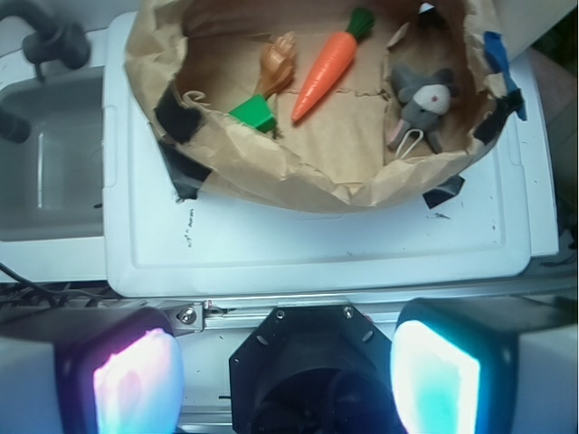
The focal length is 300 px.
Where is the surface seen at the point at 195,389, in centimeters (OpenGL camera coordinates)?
(-7.2, -15.3, -26.5)

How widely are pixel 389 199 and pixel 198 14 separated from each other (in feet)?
0.798

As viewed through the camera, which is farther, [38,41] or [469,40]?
[38,41]

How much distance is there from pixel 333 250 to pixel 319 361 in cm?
10.3

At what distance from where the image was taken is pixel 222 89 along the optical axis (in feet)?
0.920

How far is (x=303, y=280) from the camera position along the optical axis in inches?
10.59

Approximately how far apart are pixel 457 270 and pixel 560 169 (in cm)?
30.8

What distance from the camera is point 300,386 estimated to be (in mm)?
185

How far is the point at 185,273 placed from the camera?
0.893ft

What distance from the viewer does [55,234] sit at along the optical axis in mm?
290

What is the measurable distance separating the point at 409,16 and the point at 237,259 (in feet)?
0.938

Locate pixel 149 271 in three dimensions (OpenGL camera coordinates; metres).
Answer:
(-0.116, -0.047, -0.273)

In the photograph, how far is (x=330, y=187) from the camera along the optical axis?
153 millimetres

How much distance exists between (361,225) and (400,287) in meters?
0.066

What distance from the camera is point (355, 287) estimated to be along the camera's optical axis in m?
0.268

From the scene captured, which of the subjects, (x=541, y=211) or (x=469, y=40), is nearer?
(x=469, y=40)

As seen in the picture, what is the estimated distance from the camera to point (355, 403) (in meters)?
0.180

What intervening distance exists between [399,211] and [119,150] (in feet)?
0.888

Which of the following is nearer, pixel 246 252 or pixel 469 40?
pixel 469 40

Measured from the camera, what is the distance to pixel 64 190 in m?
0.299

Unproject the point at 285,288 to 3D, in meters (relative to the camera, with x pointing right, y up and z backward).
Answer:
(0.009, -0.061, -0.269)
